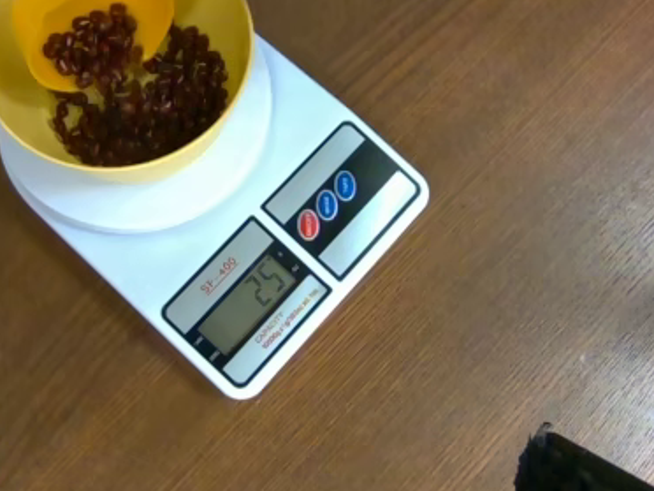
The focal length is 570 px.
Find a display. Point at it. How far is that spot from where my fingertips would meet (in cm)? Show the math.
Where the fingertips would meet: at (256, 459), depth ~ 9.5 cm
Display: at (264, 287), depth ~ 28.7 cm
Forward = object depth - fingertip depth = 28.7 - 9.5 = 19.2 cm
Right of the fingertips ~ 0.2 cm
Down from the fingertips ~ -1.8 cm
Straight-line distance = sqrt(forward**2 + right**2 + down**2) = sqrt(19.2**2 + 0.2**2 + (-1.8)**2) = 19.3 cm
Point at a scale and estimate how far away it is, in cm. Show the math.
Pixel: (236, 247)
Opposite edges: (107, 279), (304, 74)
Size in pixels = sqrt((304 - 107)**2 + (279 - 74)**2) = 284 px
Actual size ~ 15.1 cm
Depth = focal length * actual size / size in pixels = 570 * 15.1 / 284 = 30.3 cm
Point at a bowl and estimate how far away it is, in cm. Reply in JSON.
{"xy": [213, 9], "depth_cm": 27.3}
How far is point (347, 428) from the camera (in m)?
0.29
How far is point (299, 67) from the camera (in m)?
0.34
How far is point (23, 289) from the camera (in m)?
0.30
